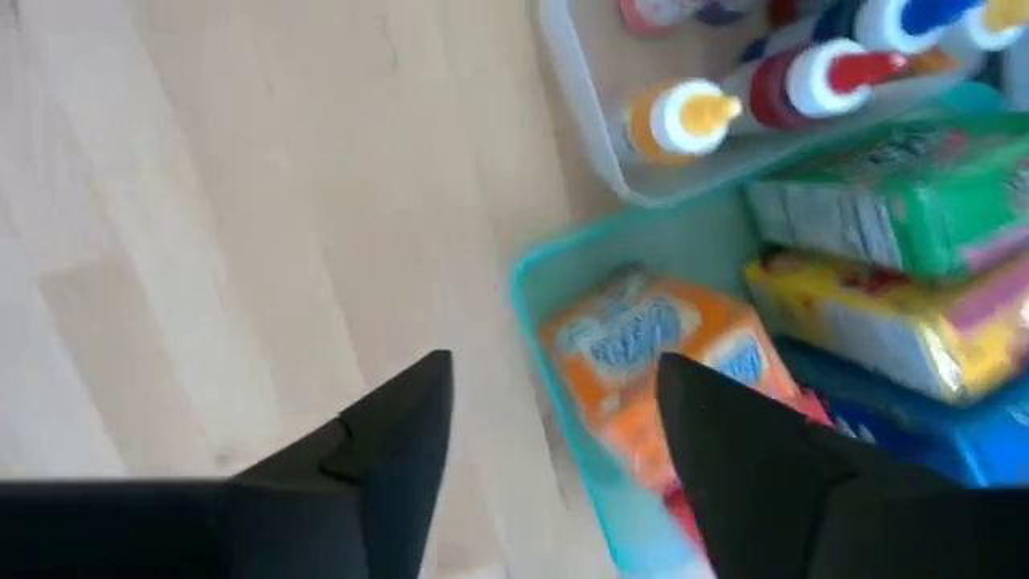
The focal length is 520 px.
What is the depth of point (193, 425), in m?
0.293
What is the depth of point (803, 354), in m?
0.290
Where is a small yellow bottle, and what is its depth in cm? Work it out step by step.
Position in the image: (669, 127)
Endpoints: (669, 82), (682, 163)
Span in the image = √((682 - 669)² + (163 - 82)²) = 82 px
Real span ≈ 3.2 cm
Distance = focal length · real span / span in the image = 520 · 3.2 / 82 = 20.3 cm
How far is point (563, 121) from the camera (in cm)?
28.9
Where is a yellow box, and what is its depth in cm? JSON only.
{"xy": [938, 336], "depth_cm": 19.9}
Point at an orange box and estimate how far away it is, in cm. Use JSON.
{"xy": [648, 314], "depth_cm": 23.7}
